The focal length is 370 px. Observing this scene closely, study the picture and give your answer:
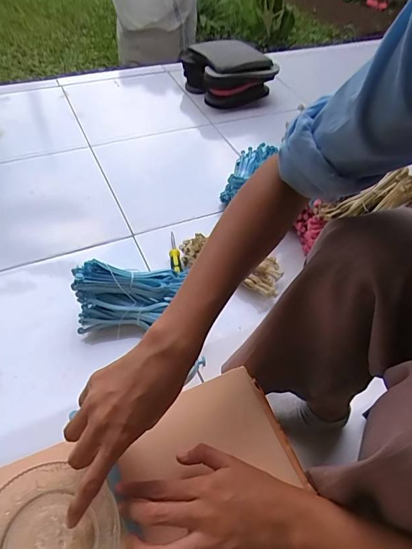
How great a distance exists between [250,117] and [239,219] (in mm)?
1057

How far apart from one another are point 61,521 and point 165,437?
0.368 ft

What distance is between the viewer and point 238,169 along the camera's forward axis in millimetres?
961

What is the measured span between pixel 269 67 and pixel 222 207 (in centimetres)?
56.5

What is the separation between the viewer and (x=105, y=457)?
0.952 feet

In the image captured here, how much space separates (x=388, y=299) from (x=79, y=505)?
302mm

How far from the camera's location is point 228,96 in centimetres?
119.8

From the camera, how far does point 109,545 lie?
29.9 centimetres

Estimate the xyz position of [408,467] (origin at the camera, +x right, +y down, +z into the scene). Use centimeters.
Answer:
(12.8, 12.2, 23.2)

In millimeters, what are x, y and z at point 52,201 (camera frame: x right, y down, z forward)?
(-527, -249, 1288)

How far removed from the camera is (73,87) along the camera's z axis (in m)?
1.228

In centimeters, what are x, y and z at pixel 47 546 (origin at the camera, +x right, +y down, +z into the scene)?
(-13.1, 22.5, 30.1)

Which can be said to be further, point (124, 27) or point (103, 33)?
point (103, 33)

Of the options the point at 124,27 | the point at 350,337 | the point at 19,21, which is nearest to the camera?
the point at 350,337

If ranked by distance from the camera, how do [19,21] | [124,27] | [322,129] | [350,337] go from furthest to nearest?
[19,21] → [124,27] → [350,337] → [322,129]

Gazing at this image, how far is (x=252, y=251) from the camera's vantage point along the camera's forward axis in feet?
1.135

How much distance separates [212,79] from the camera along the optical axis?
3.728 ft

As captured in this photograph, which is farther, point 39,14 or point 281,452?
point 39,14

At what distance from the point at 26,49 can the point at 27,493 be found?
221.7 centimetres

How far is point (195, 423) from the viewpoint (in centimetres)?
38.4

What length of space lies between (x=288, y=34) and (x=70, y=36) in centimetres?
120.3

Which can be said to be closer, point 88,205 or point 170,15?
point 88,205

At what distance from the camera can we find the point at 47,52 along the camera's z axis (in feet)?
6.322
